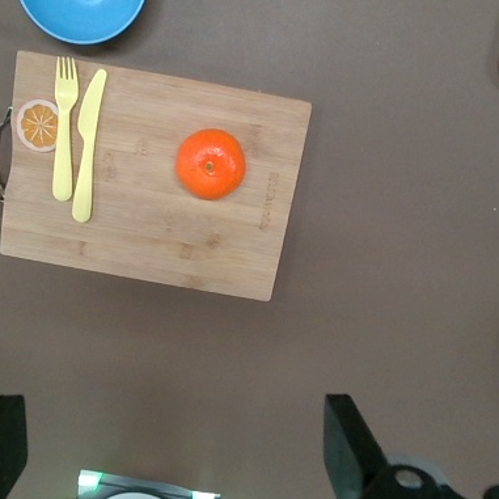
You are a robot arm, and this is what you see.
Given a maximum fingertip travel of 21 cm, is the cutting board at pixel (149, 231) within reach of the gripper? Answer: Nope.
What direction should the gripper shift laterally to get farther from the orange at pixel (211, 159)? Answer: Left.
